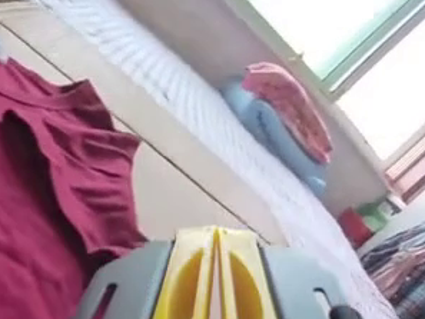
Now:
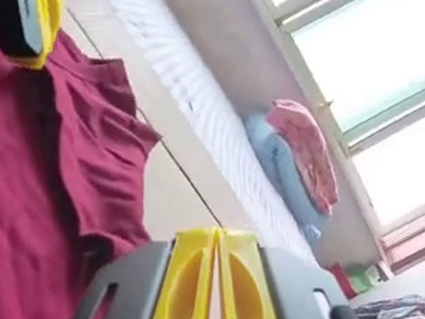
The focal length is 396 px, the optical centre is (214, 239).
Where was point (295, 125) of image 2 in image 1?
[273, 85]
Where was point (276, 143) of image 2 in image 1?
[259, 108]
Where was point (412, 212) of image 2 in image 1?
[409, 139]
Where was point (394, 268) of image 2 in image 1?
[404, 197]
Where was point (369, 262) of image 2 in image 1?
[379, 199]
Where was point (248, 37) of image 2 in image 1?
[205, 13]
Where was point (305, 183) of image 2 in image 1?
[297, 139]
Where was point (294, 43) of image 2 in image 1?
[251, 6]
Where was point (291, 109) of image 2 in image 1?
[265, 71]
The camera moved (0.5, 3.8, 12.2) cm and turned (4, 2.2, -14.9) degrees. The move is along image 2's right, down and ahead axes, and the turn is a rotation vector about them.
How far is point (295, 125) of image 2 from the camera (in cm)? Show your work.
Same point in image 1: (273, 85)
Lens distortion: too large to triangulate
Depth by eye ≈ 337.5 cm
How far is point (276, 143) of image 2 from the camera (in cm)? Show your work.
Same point in image 1: (259, 108)
Lens distortion: small
Without the rotation = (259, 108) rotated by (-4, -2.2, 14.9) degrees = (271, 152)
Shift in y = 152 - 143 = 9 px, too small to triangulate
Depth by eye ≈ 329.5 cm
